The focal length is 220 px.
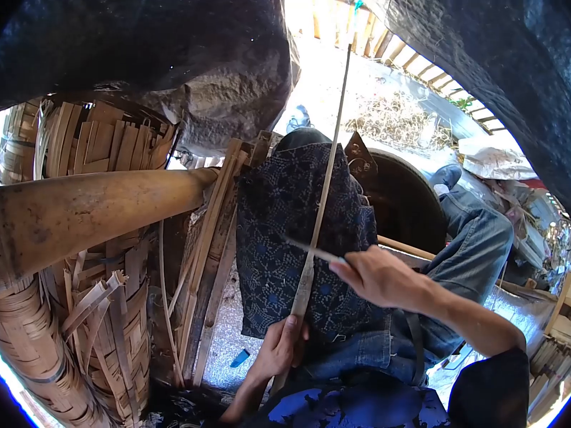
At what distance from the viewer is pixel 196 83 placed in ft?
1.654

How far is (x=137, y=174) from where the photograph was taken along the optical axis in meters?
0.244

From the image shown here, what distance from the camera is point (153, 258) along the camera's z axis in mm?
521

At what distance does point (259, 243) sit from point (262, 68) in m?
0.359

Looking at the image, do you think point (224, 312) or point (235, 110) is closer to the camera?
point (224, 312)

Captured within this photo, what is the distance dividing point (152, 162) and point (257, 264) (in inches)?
10.12

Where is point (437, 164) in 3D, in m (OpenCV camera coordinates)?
(0.742, -0.238, 0.861)

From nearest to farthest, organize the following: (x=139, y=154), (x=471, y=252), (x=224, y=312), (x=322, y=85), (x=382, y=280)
(x=382, y=280), (x=139, y=154), (x=471, y=252), (x=224, y=312), (x=322, y=85)

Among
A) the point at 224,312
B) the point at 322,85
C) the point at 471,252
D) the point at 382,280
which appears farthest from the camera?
the point at 322,85

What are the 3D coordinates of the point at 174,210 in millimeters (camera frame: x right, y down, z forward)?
(-175, -4, 313)

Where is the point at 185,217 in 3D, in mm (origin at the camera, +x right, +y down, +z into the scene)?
(-251, 9, 509)

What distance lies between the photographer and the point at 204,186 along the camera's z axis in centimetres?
38.4

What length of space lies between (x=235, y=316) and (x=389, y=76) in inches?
45.05

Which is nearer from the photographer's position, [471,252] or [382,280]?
[382,280]

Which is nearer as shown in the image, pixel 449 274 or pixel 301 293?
pixel 301 293

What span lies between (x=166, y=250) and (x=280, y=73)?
1.676 feet

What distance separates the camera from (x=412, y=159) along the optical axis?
852mm

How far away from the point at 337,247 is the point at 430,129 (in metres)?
0.937

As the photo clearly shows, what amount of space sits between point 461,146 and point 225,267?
112.4 cm

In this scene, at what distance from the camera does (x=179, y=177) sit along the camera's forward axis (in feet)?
1.032

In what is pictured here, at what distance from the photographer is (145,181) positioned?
24.4 centimetres

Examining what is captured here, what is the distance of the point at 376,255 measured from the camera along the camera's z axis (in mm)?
285

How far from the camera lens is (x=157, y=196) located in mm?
258
